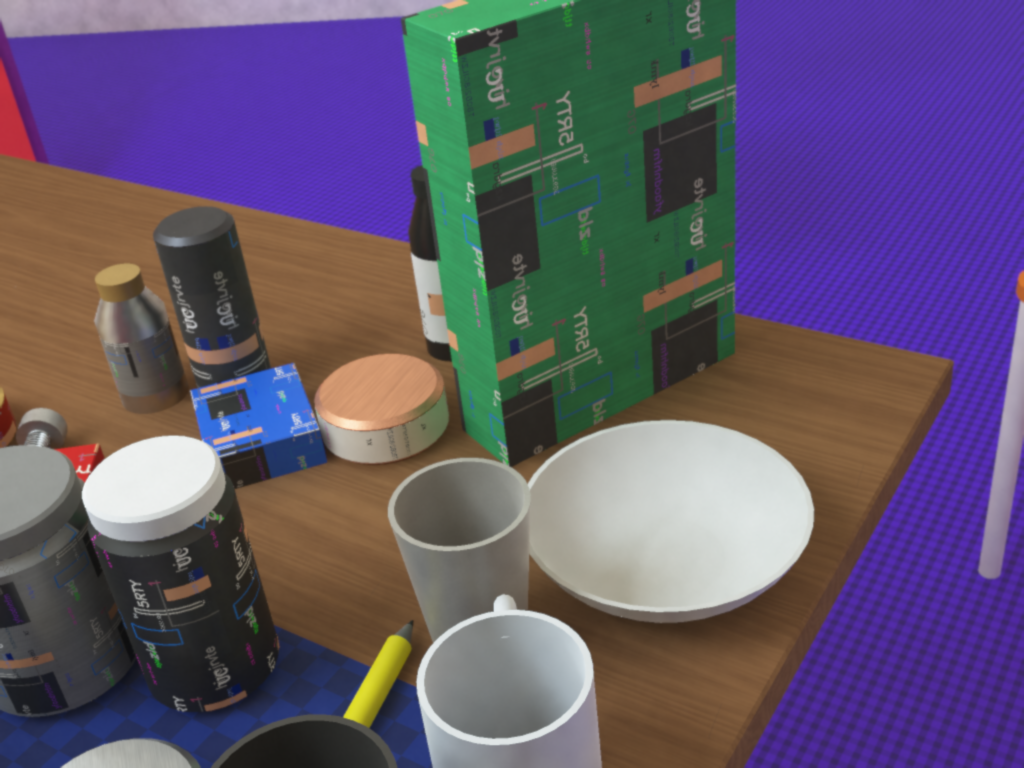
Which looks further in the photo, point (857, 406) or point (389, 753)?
point (857, 406)

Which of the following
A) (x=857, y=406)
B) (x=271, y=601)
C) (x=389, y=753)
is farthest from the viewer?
(x=857, y=406)

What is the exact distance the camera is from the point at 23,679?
2.011ft

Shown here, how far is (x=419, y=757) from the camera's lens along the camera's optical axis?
0.59 meters

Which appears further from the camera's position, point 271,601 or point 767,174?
point 767,174

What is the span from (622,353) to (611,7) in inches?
8.71

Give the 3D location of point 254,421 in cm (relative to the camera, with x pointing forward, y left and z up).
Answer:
(79.0, 16.6, -2.4)

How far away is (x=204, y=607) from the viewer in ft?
1.92

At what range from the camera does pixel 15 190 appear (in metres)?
1.22

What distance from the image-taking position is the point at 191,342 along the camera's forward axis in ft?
2.72

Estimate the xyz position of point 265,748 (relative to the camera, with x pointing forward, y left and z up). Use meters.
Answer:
(0.482, 0.097, -0.144)

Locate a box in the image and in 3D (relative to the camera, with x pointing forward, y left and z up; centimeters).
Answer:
[260,425], at (78.6, 16.1, -2.7)

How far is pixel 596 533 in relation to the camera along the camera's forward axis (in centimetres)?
70.4

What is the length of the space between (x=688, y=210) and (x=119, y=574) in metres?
0.40

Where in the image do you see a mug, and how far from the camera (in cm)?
(509,694), 56.7 cm

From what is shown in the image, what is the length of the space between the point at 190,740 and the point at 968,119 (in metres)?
2.74

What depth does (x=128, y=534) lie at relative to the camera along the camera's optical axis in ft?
1.83

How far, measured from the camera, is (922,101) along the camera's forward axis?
3027mm

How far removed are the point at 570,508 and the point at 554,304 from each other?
12.2 centimetres
